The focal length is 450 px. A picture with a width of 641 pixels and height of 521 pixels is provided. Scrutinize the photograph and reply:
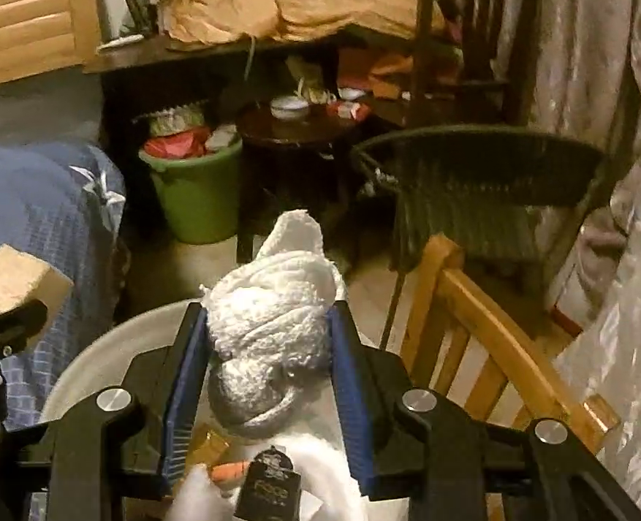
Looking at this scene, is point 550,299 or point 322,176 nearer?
point 550,299

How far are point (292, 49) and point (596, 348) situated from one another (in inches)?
47.62

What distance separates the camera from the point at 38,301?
191mm

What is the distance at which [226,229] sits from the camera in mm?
1381

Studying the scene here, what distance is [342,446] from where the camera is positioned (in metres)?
0.386

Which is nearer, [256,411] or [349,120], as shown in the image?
[256,411]

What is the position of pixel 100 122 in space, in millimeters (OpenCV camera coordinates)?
(-554, -341, 1000)

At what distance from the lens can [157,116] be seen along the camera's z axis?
1200 mm

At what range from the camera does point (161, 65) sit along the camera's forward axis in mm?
1105

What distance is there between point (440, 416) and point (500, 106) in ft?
4.217

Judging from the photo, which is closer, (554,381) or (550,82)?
(554,381)

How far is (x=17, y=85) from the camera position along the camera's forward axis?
4.487 ft

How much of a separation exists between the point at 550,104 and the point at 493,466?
41.63 inches

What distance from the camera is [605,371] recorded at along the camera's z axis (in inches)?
12.90

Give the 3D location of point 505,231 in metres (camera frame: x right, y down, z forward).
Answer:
(0.400, -0.053, 0.914)

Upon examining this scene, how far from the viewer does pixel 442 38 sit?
1064 millimetres

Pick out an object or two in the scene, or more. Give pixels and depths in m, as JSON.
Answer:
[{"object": "dark chair", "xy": [480, 177], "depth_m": 0.661}, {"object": "wooden chair", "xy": [493, 363], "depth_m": 0.354}, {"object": "crumpled white cloth wad", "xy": [268, 309], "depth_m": 0.120}, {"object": "block", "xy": [16, 287], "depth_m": 0.187}, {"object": "green bucket", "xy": [195, 192], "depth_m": 1.264}]

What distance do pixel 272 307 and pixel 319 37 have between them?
121.4cm
